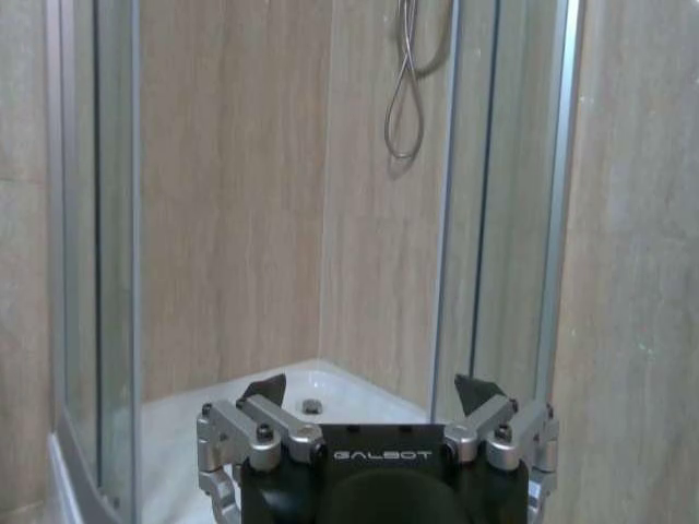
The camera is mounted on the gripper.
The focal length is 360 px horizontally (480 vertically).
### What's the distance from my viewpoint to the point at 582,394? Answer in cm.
From the lens, the point at 582,394 is about 83.8 cm away.

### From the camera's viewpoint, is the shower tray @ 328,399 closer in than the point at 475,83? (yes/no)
No.

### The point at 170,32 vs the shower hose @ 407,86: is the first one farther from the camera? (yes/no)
No.

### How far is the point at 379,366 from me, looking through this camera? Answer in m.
From the viewpoint of this photo, the point at 379,366 is 1.251 m away.

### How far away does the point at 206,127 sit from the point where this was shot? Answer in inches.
The point at 206,127 is at a depth of 43.4 in.

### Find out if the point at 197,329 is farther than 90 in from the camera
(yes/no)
No.

